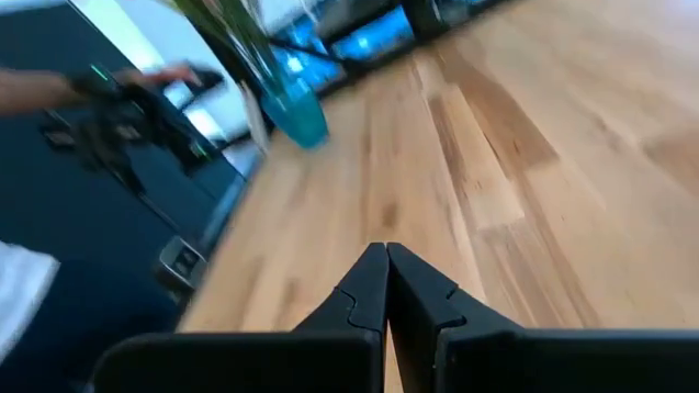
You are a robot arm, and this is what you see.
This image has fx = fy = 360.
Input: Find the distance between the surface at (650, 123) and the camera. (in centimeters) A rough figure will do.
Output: about 26 cm
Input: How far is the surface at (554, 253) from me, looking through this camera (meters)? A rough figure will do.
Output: about 0.23 m
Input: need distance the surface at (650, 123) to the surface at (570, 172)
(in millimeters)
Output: about 69 mm
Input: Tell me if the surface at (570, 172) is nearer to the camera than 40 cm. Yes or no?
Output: yes
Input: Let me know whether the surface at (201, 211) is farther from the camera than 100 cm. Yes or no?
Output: yes
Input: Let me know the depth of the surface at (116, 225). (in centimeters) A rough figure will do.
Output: about 203 cm
